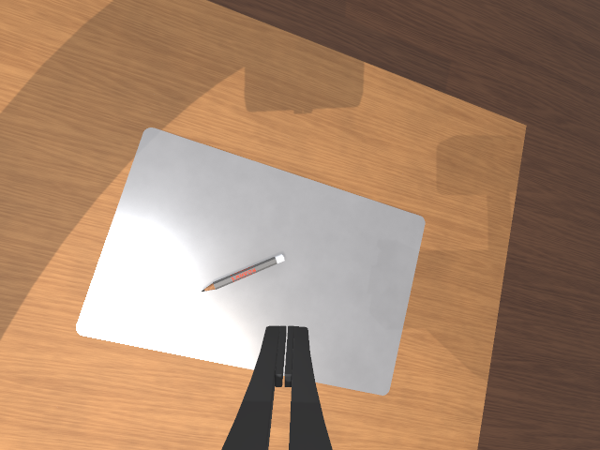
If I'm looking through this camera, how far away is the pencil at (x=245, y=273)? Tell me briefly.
41.3 cm from the camera.
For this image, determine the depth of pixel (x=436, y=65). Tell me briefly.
Roughly 161.0 cm.
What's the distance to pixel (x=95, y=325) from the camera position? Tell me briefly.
Around 37.9 cm.
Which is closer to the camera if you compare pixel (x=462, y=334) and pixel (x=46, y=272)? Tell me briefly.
That's pixel (x=46, y=272).
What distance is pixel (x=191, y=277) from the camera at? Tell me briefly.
About 40.7 cm from the camera.
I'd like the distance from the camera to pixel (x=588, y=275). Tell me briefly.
I'd say 172.8 cm.
